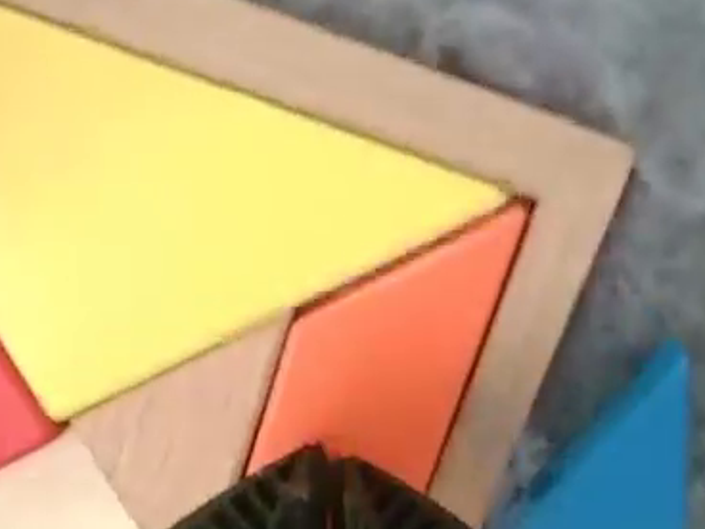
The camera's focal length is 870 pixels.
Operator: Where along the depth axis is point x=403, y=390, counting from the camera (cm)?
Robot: Point x=403, y=390 lies at roughly 11.7 cm from the camera.
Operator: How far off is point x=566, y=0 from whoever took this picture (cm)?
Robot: The z-distance from the camera to point x=566, y=0 is 11.4 cm.
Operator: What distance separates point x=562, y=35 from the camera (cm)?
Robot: Measured from the camera, point x=562, y=35 is 11.5 cm away.
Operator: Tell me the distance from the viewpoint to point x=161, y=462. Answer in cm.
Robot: The picture puts point x=161, y=462 at a depth of 12.0 cm.
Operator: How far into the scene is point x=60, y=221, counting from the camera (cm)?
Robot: The z-distance from the camera to point x=60, y=221 is 11.3 cm.
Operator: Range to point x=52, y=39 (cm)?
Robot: Along the camera's viewing axis, point x=52, y=39 is 11.0 cm out.
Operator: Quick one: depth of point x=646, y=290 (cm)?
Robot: The picture puts point x=646, y=290 at a depth of 12.3 cm.
